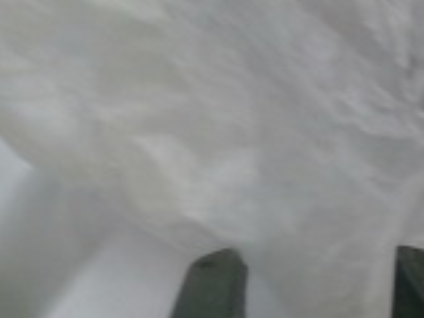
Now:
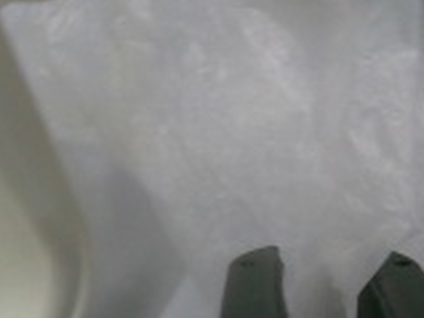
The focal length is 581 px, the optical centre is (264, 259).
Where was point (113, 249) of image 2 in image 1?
[11, 297]
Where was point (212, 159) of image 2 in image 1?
[80, 243]
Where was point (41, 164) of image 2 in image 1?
out of view
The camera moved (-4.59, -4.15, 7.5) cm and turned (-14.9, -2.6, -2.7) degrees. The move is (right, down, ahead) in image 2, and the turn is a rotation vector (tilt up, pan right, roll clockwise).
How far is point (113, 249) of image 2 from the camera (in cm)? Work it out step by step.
In image 1: (11, 297)
Lens distortion: small
With the camera's turn undone = (11, 297) rotated by (14.9, 2.6, 2.7) degrees = (39, 134)
Disparity in y = 134 - 249 = -115 px
Pixels from centre = 134 - 259 = -125 px
Depth = (focal length * move down - pixels from centre * move ahead) / disparity = (581 * (-4.15) - (-125) * 7.5) / (-115) = (-2411.15 - (-937.5)) / (-115) = -1473.65 / (-115) = 12.8 cm
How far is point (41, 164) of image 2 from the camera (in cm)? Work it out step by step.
In image 1: out of view, so can't triangulate
Depth ≈ 7.6 cm
